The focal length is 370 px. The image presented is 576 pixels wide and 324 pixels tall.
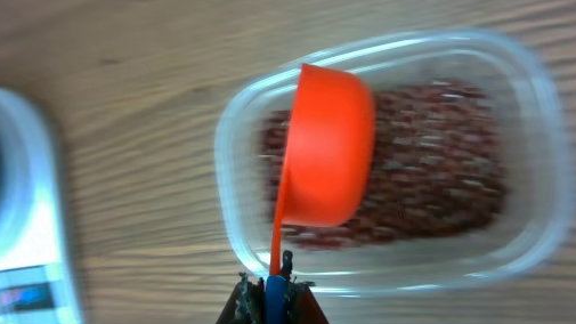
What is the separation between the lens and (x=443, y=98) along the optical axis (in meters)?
0.23

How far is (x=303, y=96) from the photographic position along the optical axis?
0.12 meters

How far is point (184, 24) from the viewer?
11.37 inches

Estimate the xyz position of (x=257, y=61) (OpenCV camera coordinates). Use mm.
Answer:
(-22, -74, 271)

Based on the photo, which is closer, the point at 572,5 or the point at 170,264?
the point at 572,5

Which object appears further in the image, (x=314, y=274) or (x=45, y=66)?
(x=45, y=66)

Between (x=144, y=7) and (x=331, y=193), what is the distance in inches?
10.16

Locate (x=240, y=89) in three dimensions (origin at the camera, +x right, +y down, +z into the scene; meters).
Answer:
(-0.035, -0.054, 0.275)

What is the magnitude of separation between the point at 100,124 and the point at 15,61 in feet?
0.38

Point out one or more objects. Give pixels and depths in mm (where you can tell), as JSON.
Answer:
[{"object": "clear plastic tub", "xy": [538, 192]}, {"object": "orange scoop", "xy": [327, 147], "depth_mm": 119}]

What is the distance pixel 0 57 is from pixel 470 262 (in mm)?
431

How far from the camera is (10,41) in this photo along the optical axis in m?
0.34

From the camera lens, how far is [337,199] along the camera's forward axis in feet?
0.41

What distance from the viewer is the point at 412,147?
233 millimetres

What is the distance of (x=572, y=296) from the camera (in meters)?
0.21

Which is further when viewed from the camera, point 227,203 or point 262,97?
point 227,203

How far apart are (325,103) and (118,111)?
0.24 metres

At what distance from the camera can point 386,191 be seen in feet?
0.78
